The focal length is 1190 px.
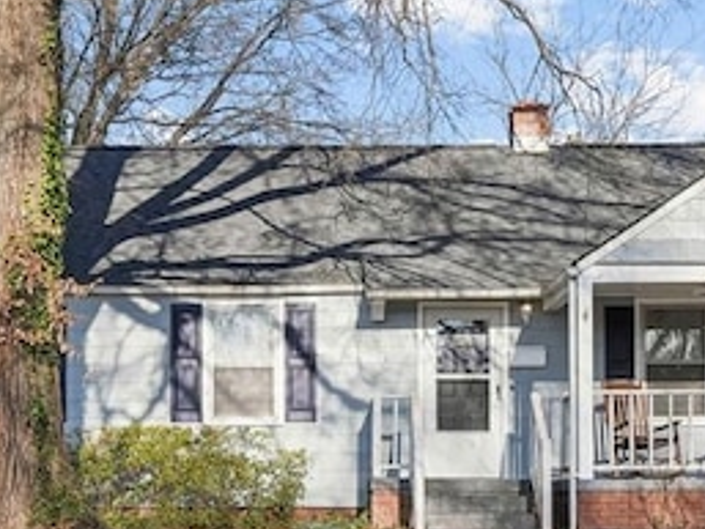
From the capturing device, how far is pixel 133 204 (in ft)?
55.1

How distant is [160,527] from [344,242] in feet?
15.1

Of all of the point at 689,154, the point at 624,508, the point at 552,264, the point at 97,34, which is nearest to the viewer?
the point at 624,508

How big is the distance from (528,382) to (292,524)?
345cm

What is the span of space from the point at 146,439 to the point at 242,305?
225 cm

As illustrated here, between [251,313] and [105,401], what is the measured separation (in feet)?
6.96

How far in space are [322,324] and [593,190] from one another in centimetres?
482

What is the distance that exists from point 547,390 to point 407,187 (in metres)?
4.56

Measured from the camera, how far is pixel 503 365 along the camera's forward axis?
14693mm

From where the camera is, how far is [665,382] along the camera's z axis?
49.0 ft

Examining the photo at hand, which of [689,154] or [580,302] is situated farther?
[689,154]

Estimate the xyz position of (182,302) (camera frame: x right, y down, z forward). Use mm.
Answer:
(-2129, 488, 14796)

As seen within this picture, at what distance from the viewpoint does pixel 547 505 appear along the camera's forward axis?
12.6 metres

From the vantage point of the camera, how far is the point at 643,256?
13.0 meters

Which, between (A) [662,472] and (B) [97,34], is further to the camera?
(B) [97,34]

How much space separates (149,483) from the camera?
524 inches

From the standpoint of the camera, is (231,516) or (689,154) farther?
(689,154)

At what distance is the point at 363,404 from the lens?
14.6m

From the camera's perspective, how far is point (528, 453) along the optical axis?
14464 mm

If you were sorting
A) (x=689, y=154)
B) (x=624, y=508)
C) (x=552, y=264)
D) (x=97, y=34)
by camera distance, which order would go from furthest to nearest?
(x=97, y=34)
(x=689, y=154)
(x=552, y=264)
(x=624, y=508)

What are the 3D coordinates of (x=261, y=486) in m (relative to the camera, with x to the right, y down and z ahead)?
(-1.05, 2.59, 13.62)

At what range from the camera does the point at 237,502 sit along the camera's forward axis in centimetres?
1349

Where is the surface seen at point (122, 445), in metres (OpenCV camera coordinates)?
(-2.64, 2.07, 13.36)
